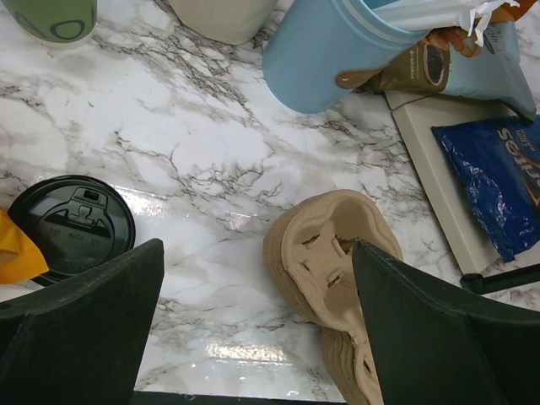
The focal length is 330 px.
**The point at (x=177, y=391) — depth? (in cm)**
29.7 centimeters

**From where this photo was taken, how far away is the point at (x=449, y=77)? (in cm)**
38.5 centimeters

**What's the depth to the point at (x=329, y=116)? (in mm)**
397 millimeters

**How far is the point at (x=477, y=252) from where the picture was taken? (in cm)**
40.9 centimeters

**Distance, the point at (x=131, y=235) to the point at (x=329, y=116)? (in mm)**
259 millimeters

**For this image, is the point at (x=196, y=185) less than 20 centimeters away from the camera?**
no

